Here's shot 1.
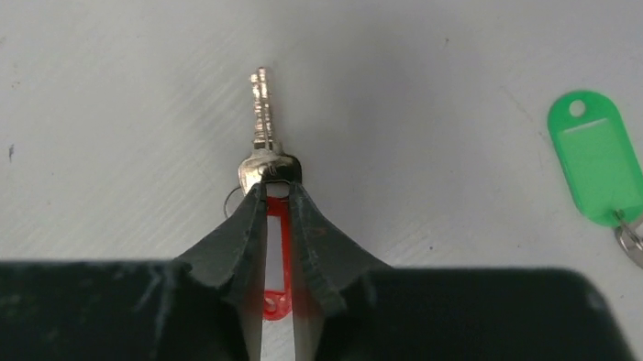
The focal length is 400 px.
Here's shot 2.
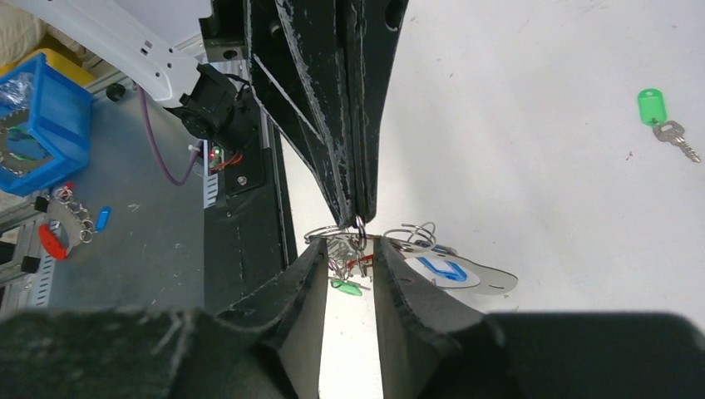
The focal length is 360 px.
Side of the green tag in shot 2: right.
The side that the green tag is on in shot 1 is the right.
